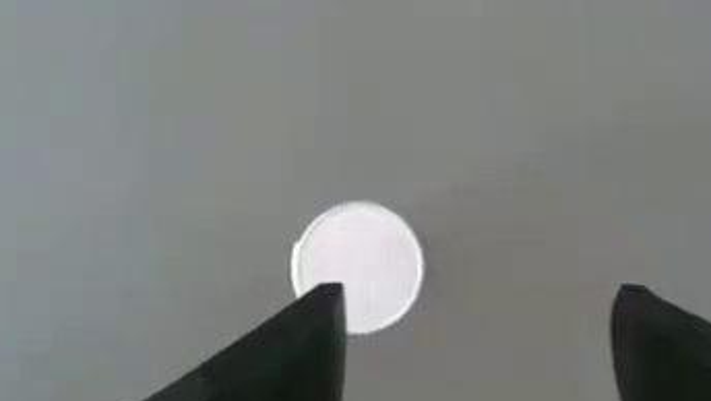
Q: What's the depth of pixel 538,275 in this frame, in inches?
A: 8.0 inches
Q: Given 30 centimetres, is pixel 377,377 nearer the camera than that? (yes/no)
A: yes
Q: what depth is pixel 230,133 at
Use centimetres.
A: 21.0 centimetres
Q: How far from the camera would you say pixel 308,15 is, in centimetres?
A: 20.9 centimetres
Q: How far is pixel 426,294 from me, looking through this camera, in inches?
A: 8.1 inches
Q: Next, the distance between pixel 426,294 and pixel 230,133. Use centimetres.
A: 7.8 centimetres
